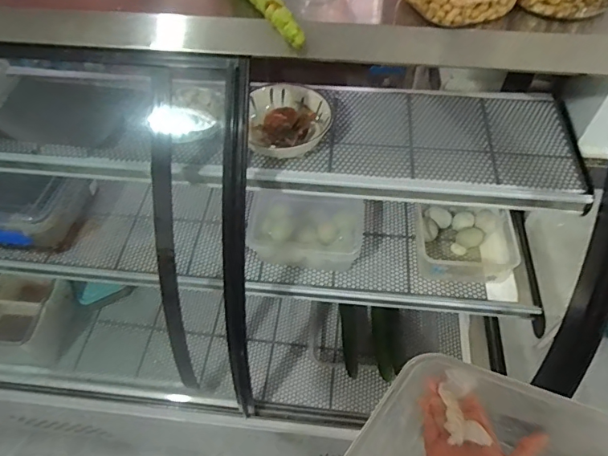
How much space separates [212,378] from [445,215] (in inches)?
26.80

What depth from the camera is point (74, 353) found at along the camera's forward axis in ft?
3.775

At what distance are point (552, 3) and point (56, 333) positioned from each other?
125.8 centimetres

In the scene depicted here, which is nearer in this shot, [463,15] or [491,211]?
[463,15]

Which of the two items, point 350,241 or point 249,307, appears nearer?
point 350,241

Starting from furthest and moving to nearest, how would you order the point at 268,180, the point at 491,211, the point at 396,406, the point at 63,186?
1. the point at 491,211
2. the point at 63,186
3. the point at 268,180
4. the point at 396,406

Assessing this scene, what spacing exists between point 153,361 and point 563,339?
35.36 inches

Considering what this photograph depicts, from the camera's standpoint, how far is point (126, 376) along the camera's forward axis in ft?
3.618

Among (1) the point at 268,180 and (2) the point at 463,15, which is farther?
(1) the point at 268,180

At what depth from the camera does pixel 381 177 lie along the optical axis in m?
0.824

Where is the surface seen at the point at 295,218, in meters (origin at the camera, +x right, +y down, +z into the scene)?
(-0.018, -0.021, 1.024)

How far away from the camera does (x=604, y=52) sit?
659 millimetres

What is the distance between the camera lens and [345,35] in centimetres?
66.6

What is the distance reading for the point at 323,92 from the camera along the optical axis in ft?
3.208

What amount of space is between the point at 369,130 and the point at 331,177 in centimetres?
15.2

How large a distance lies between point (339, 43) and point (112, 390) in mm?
936

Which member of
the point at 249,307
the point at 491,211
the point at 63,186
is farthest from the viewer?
the point at 249,307

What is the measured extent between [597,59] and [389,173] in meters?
0.350

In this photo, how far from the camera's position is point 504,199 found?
79.7 cm

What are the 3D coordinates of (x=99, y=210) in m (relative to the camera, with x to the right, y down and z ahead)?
(-0.483, -0.041, 1.086)

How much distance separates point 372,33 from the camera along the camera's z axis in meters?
0.666

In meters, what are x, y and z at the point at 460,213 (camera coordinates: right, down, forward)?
(0.360, -0.034, 1.052)

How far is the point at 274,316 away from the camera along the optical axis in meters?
1.203
